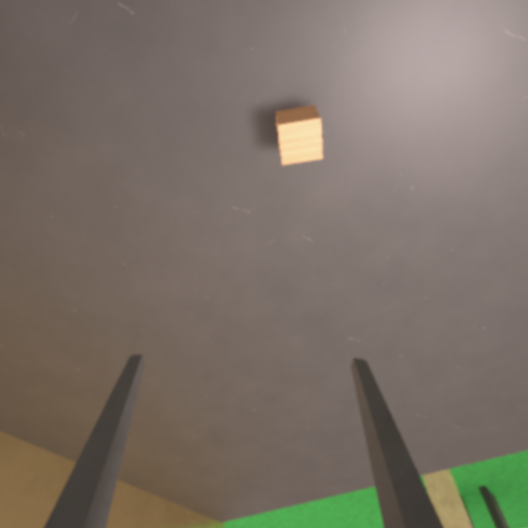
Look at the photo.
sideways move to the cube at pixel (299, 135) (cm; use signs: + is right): 4
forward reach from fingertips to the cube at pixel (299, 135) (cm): 21
